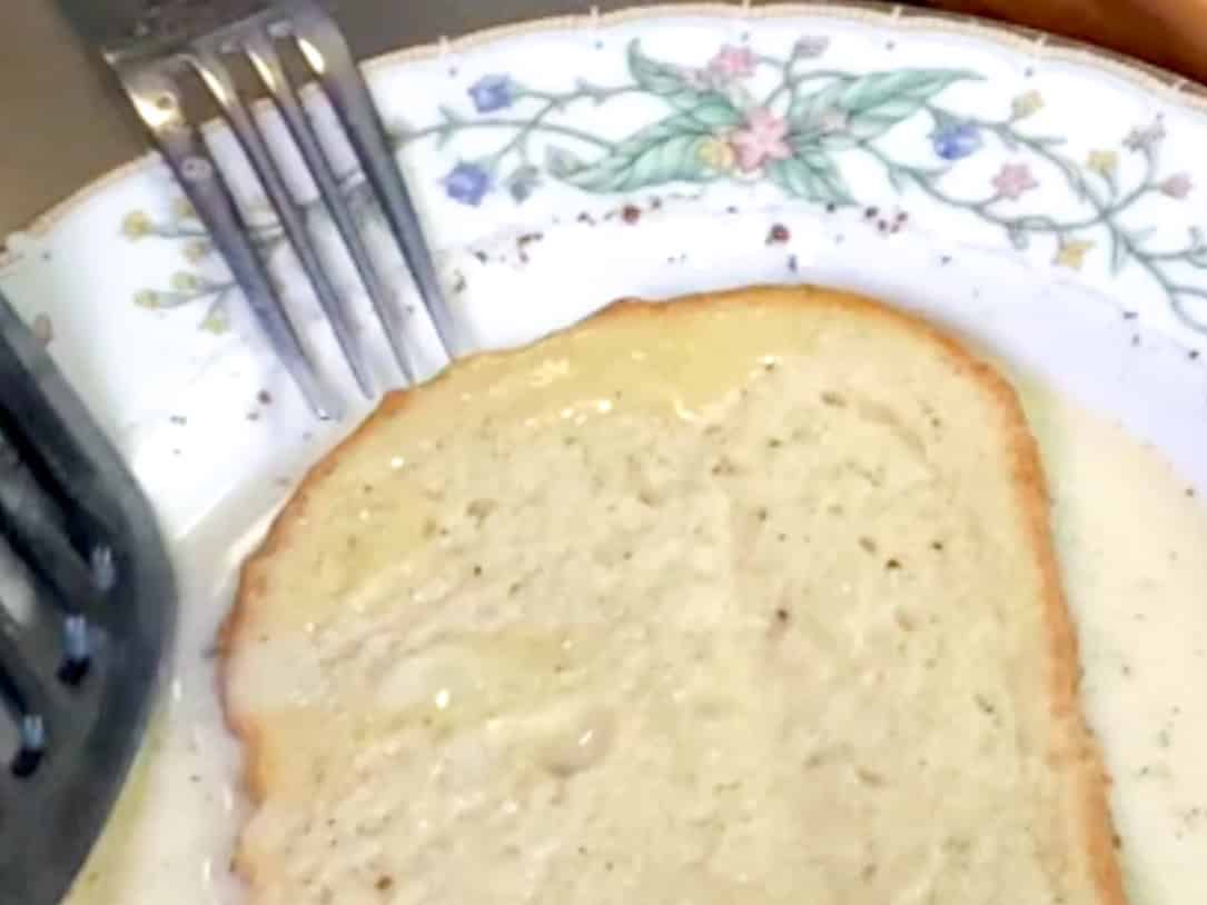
### Let me know the depth of the fork tine near column 221, row 220. Use cm.
46.2 cm

### Tell me how far into the scene the slice of bread near column 676, row 788 sits, measured from the camera. Use cm.
42.4 cm

### Which of these two is further from the camera: point column 477, row 703, point column 72, row 109?
Point column 72, row 109

### Determine whether point column 451, row 121 is positioned at a distance of less than 90 cm from the camera.
Yes

### From where this photo was taken, how far away is point column 118, row 565 (cm)?
44.7 cm

### Any idea how far the fork tine near column 221, row 220 is from the slice of bread near column 676, row 788 (cm)?
10.0 cm

### Estimate the real-world distance between point column 72, row 109 and point column 477, row 703. Use cm.
14.5 cm

### How far apart, point to point, are point column 451, row 121 and point column 118, row 565 (cm)?
7.6 cm

